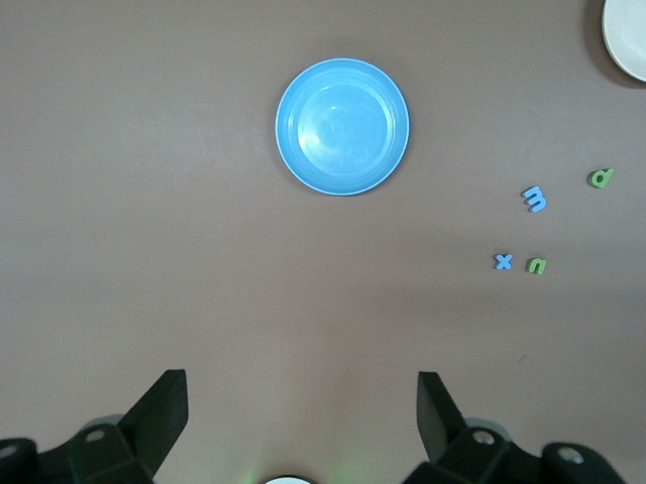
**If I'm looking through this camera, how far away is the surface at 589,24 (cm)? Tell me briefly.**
About 57.4 cm.

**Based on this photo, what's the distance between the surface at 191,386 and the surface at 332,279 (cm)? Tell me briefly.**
I'd say 31.2 cm.

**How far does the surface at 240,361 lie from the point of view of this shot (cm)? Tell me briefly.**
Its depth is about 66.7 cm.

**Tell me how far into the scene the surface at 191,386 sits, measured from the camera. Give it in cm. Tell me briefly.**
That's 67.6 cm.

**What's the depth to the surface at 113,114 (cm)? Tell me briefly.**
It's about 60.9 cm away.

